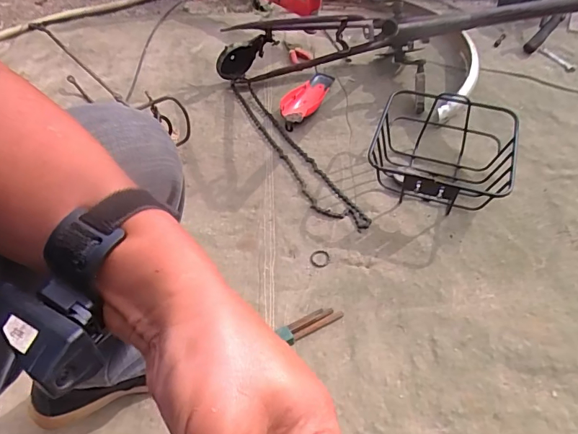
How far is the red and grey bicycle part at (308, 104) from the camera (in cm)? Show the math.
Edge pixels: (282, 117), (333, 77)
True size ≈ 16.1 cm
Apparent size = sqrt((333 - 282)^2 + (117 - 77)^2) = 65 px
Focal length ≈ 430 px
Depth = focal length * true size / apparent size = 430 * 16.1 / 65 = 106.5 cm
